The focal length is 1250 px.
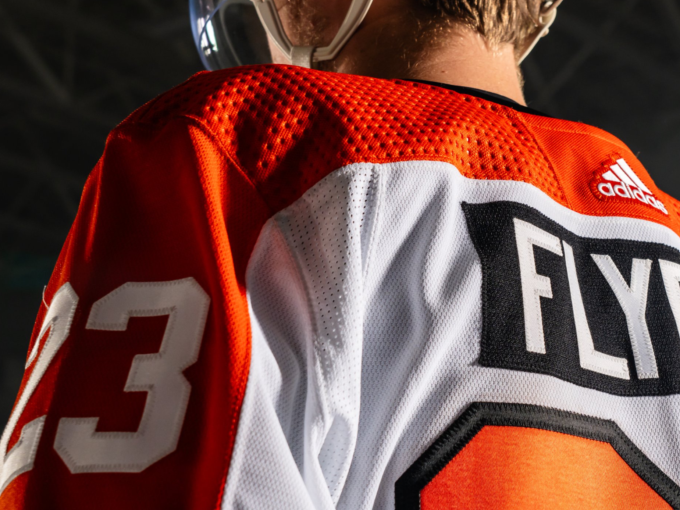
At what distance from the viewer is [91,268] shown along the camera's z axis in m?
0.66

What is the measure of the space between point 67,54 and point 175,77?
2.30 feet

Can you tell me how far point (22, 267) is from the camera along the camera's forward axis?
437 inches

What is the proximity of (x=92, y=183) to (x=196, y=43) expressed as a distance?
689 millimetres

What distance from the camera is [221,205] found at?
2.14ft

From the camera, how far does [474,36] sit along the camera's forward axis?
0.89 meters

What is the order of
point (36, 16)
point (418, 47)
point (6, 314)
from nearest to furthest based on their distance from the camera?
point (418, 47) < point (36, 16) < point (6, 314)

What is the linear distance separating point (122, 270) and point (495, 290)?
7.9 inches

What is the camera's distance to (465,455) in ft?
2.14

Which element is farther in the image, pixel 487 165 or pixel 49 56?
pixel 49 56

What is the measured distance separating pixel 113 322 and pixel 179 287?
0.04 meters

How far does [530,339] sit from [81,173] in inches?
366

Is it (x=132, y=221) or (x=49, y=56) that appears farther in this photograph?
(x=49, y=56)

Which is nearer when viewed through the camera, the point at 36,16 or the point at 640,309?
the point at 640,309

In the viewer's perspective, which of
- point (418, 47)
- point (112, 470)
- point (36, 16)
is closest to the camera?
point (112, 470)

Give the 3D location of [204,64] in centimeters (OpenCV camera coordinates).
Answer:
(-15, -21, 140)

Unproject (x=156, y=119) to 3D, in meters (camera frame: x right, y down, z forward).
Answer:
(-0.10, -0.07, 0.68)

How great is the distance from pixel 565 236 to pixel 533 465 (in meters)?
0.16

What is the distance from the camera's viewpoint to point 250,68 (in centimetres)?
71

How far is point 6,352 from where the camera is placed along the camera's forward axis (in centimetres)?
1102

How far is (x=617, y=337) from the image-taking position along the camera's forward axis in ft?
2.47

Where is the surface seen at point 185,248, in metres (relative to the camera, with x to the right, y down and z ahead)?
(-0.08, 0.00, 0.63)

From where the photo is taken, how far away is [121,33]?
25.2ft
